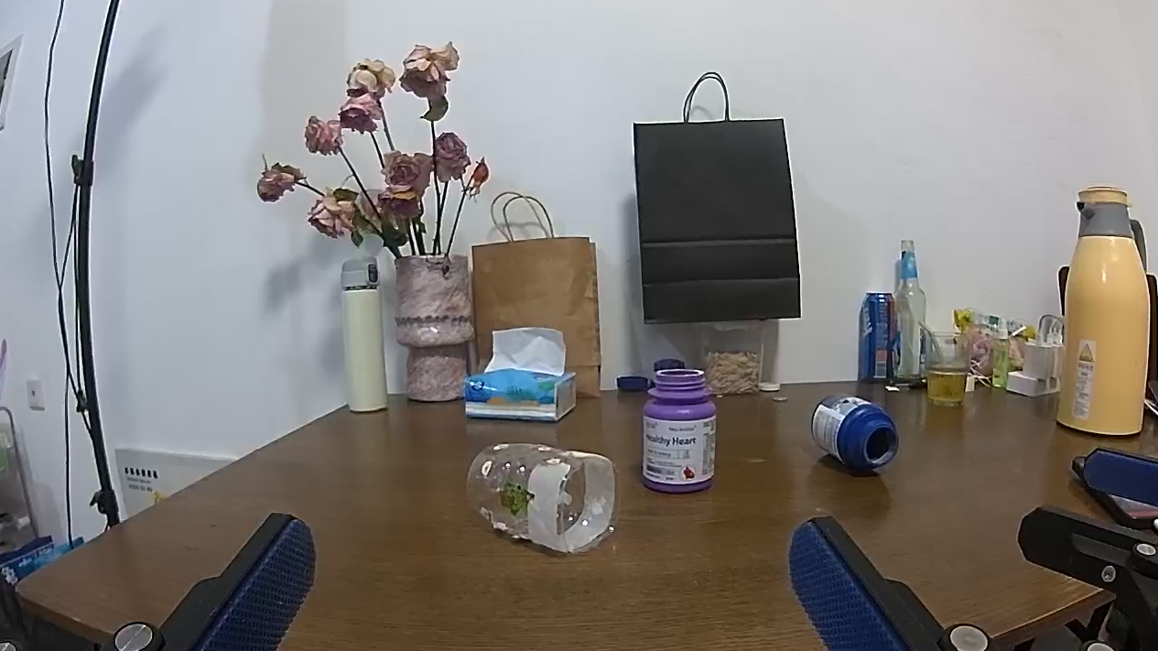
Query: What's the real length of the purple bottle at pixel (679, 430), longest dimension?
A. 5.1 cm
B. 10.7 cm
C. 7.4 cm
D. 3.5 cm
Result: B
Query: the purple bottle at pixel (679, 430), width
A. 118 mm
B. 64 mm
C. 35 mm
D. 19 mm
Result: B
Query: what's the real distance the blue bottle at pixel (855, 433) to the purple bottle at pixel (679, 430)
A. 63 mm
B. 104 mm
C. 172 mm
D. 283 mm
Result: C
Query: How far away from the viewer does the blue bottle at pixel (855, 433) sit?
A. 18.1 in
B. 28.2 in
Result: A
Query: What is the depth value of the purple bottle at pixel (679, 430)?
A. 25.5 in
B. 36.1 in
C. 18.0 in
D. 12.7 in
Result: C
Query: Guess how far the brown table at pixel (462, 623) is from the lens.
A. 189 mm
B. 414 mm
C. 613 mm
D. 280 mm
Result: D
